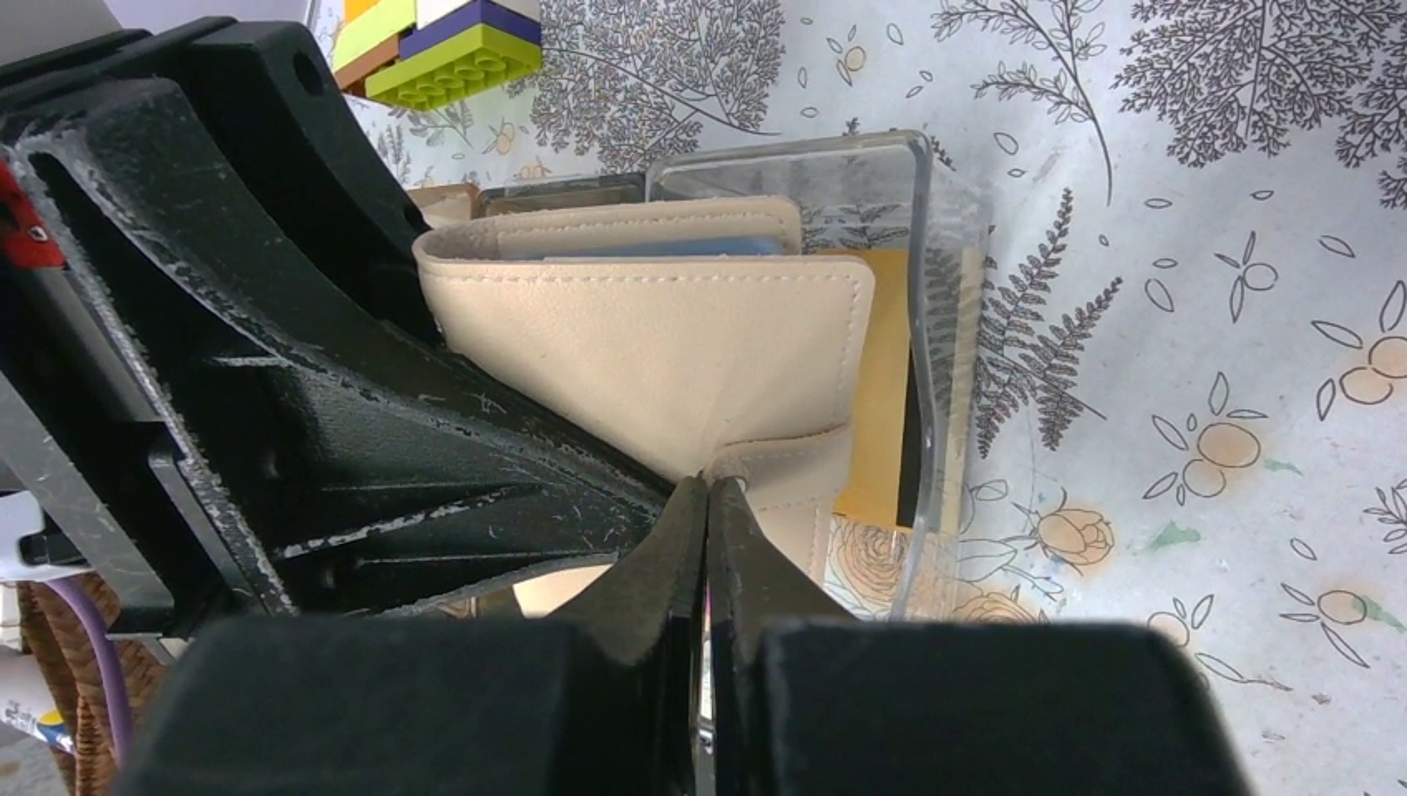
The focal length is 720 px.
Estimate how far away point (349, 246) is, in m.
0.137
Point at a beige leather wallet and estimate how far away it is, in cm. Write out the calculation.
Location: (686, 352)
Opposite edges: (602, 437), (753, 197)
Size in the image = √((753 − 602)² + (437 − 197)²) = 284 px
Physical size ≈ 5.5 cm
Depth = focal length × physical size / size in the image = 720 × 5.5 / 284 = 13.9 cm
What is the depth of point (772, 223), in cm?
13.5
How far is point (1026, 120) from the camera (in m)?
0.201
